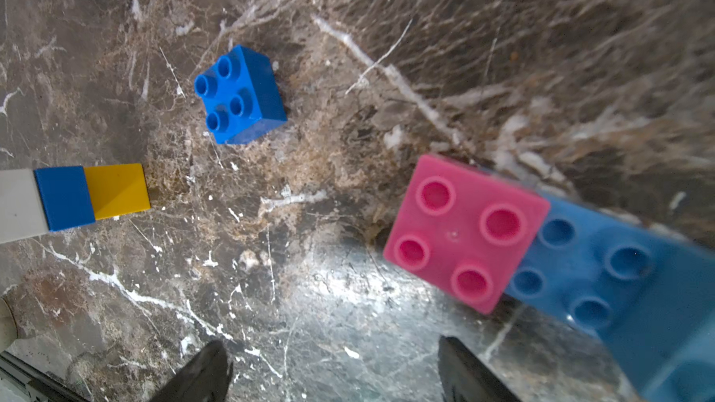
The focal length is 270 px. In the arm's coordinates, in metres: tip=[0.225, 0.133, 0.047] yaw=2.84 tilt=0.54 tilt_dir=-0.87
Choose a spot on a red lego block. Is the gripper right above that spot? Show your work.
Red lego block: at (470, 220)
Where the gripper would land: (371, 298)
Offset right in the image ≈ 0.039 m
Offset up in the image ≈ 0.051 m
Image right, in the arm's axes = (cos(yaw), sin(yaw)) = (cos(2.84), sin(2.84)) = (-0.955, 0.297)
Image up, in the arm's axes = (-sin(yaw), cos(yaw)) = (-0.297, -0.955)
Move = offset right × image right + offset up × image up = 0.039 × (-0.955, 0.297) + 0.051 × (-0.297, -0.955) = (-0.052, -0.037) m
New position = tip + move = (0.225, 0.133) + (-0.052, -0.037) = (0.173, 0.096) m
Distance to move = √((-0.052)² + (-0.037)²) = 0.064 m
Lined up (within 0.02 m)? 0.064 ≥ 0.02, so no
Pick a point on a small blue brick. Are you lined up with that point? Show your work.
Small blue brick: at (62, 185)
Where the gripper would land: (371, 298)
Offset right in the image ≈ -0.160 m
Offset up in the image ≈ 0.048 m
Image right, in the arm's axes = (cos(yaw), sin(yaw)) = (cos(2.84), sin(2.84)) = (-0.955, 0.297)
Image up, in the arm's axes = (-sin(yaw), cos(yaw)) = (-0.297, -0.955)
Move = offset right × image right + offset up × image up = -0.160 × (-0.955, 0.297) + 0.048 × (-0.297, -0.955) = (0.139, -0.093) m
New position = tip + move = (0.225, 0.133) + (0.139, -0.093) = (0.364, 0.040) m
Distance to move = √(0.139² + (-0.093)²) = 0.167 m
Lined up (within 0.02 m)? 0.167 ≥ 0.02, so no
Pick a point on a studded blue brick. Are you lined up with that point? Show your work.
Studded blue brick: at (237, 89)
Where the gripper would land: (371, 298)
Offset right in the image ≈ -0.058 m
Offset up in the image ≈ 0.091 m
Image right, in the arm's axes = (cos(yaw), sin(yaw)) = (cos(2.84), sin(2.84)) = (-0.955, 0.297)
Image up, in the arm's axes = (-sin(yaw), cos(yaw)) = (-0.297, -0.955)
Move = offset right × image right + offset up × image up = -0.058 × (-0.955, 0.297) + 0.091 × (-0.297, -0.955) = (0.028, -0.104) m
New position = tip + move = (0.225, 0.133) + (0.028, -0.104) = (0.253, 0.029) m
Distance to move = √(0.028² + (-0.104)²) = 0.108 m
Lined up (within 0.02 m)? 0.108 ≥ 0.02, so no
